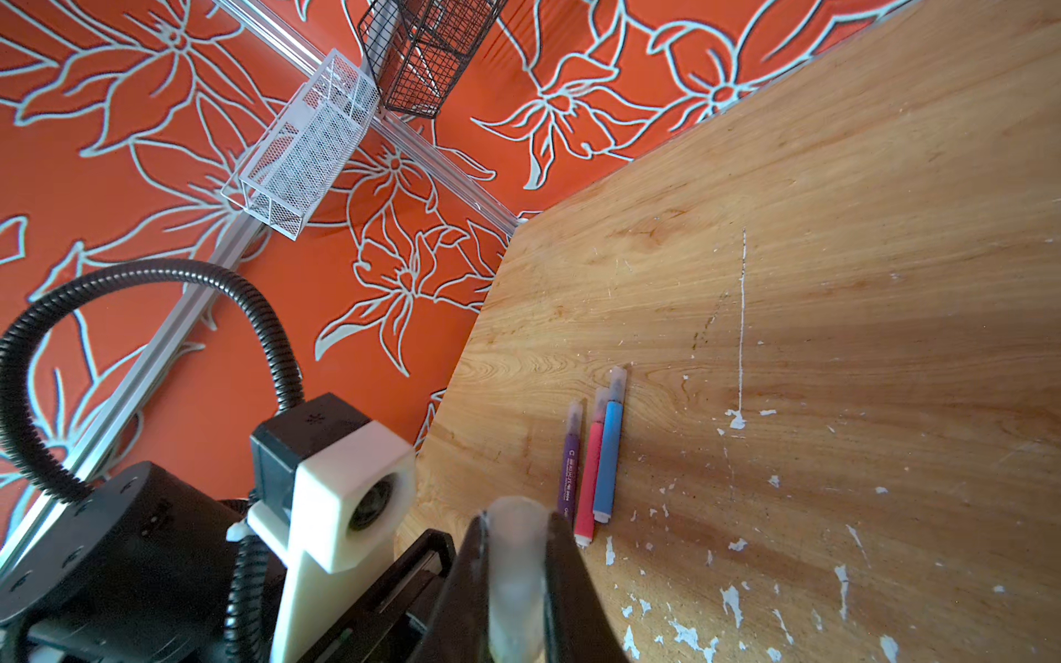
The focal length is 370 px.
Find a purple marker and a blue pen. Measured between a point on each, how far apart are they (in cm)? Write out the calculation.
Purple marker: at (572, 445), depth ~ 37.8 cm
Blue pen: at (613, 417), depth ~ 35.1 cm
Gap across the image ~ 4.8 cm
Depth gap = 37.8 - 35.1 = 2.7 cm
Total distance = sqrt(gap across the image**2 + depth gap**2) = sqrt(4.8**2 + 2.7**2) = 5.5 cm
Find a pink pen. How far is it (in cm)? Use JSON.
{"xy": [583, 521], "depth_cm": 32.1}
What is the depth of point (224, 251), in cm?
59.2
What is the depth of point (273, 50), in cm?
67.3
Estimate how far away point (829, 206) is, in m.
0.292
